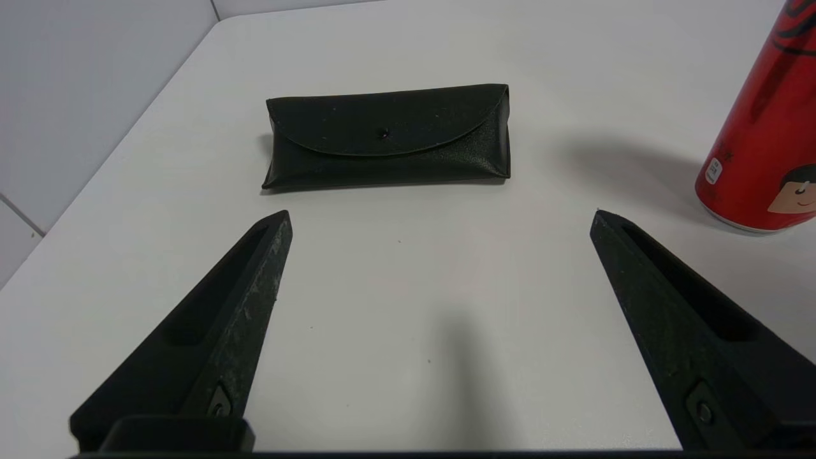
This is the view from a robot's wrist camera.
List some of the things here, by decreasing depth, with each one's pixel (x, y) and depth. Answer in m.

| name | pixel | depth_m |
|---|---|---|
| black leather glasses case | [454, 133] | 0.262 |
| red soda can | [759, 172] | 0.193 |

